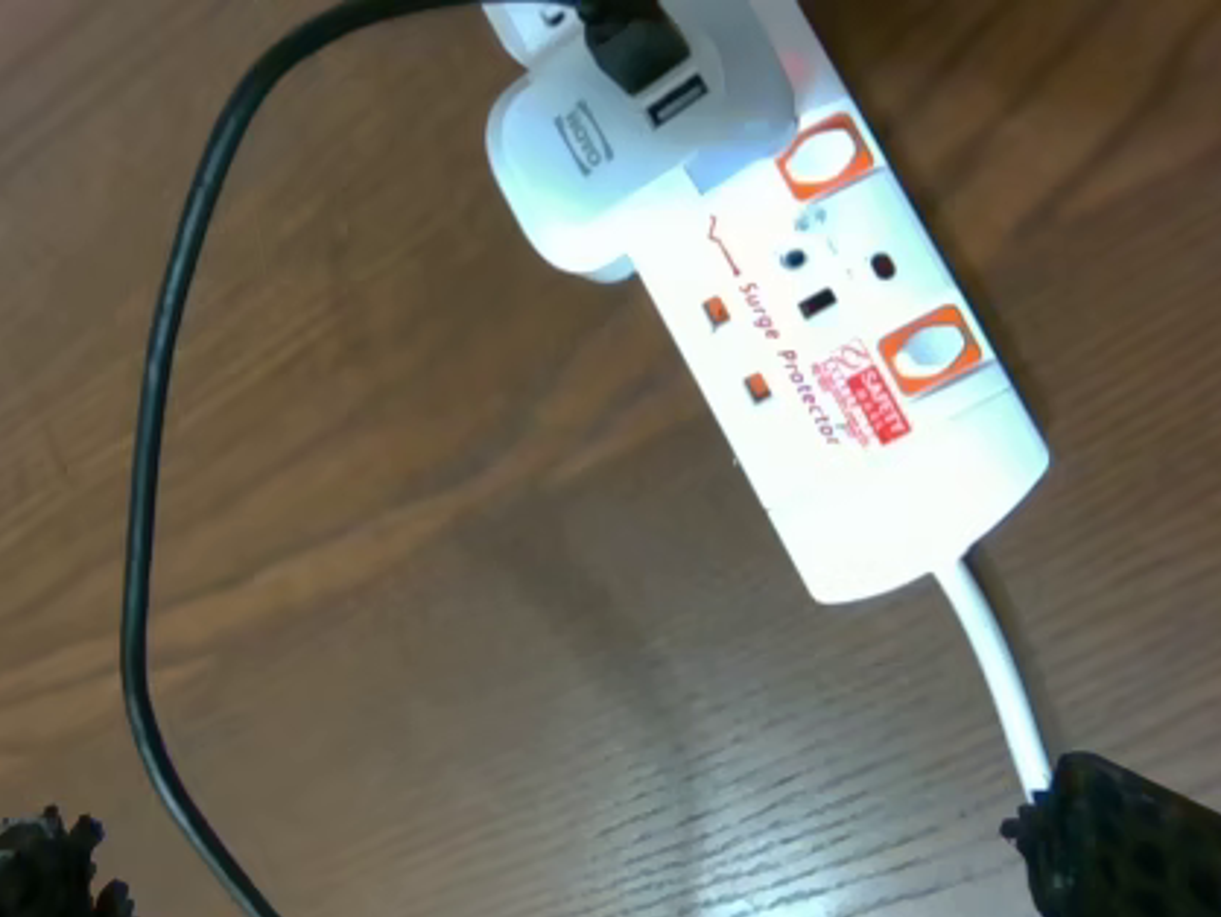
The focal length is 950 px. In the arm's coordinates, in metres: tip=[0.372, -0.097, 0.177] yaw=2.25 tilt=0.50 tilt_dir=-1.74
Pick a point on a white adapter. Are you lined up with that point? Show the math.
White adapter: at (720, 188)
Where the gripper would land: (753, 609)
Gap right in the picture ≈ -0.003 m
Gap up in the picture ≈ 0.103 m
Picture right, in the arm's axes = (cos(yaw), sin(yaw)) = (cos(2.25), sin(2.25)) = (-0.628, 0.778)
Picture up, in the arm's axes = (-sin(yaw), cos(yaw)) = (-0.778, -0.628)
Move = gap right * picture right + gap up * picture up = -0.003 * (-0.628, 0.778) + 0.103 * (-0.778, -0.628) = (-0.078, -0.067) m
Target = tip + move = (0.372, -0.097) + (-0.078, -0.067) = (0.294, -0.164) m
Length of the move = sqrt((-0.078)^2 + (-0.067)^2) = 0.103 m
Lined up (within 0.02 m)? 0.103 >= 0.02, so no
